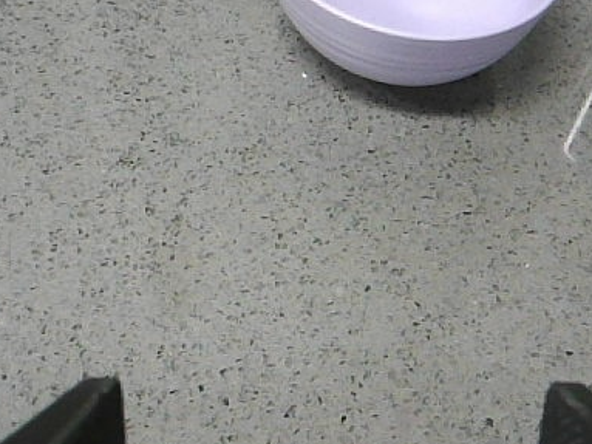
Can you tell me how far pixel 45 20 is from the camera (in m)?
0.370

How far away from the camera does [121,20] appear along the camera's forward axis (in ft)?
1.227

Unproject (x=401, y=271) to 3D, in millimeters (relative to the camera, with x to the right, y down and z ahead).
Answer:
(42, 20, 307)

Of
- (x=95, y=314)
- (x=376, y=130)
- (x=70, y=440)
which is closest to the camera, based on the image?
(x=70, y=440)

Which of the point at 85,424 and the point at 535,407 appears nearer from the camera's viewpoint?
the point at 85,424

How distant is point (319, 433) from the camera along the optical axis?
26.8 centimetres

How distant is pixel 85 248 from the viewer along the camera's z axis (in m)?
0.304

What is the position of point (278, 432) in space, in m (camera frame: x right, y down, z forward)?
(-0.006, 0.074, 0.268)

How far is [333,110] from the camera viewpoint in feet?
1.152

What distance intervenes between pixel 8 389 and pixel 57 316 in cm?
3.1

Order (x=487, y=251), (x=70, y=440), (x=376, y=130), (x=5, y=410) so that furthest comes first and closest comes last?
(x=376, y=130) → (x=487, y=251) → (x=5, y=410) → (x=70, y=440)

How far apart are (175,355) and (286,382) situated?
42 mm

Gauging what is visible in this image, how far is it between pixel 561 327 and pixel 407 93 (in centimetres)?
13.0

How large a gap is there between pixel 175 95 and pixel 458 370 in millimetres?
174

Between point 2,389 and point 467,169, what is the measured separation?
20.6cm

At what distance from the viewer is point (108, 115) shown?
0.342m

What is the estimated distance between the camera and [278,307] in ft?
0.967

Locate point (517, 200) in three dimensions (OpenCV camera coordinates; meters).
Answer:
(0.097, -0.009, 0.331)

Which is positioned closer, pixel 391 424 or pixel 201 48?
pixel 391 424

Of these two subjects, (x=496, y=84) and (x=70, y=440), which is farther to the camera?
(x=496, y=84)

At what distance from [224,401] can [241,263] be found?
0.057 metres

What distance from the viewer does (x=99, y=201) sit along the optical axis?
31.6 centimetres

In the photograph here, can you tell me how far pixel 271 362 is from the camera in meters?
0.282
